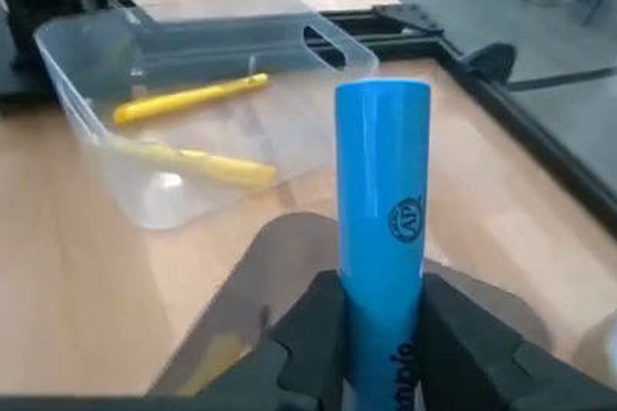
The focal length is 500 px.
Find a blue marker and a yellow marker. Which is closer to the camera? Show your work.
Blue marker: at (381, 106), depth ≈ 8.5 cm
Yellow marker: at (150, 107), depth ≈ 37.8 cm
Comparison: 8.5 < 37.8
Closer to the camera: blue marker
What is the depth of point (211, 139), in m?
0.381
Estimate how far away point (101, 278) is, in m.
0.290
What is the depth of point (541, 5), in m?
2.807
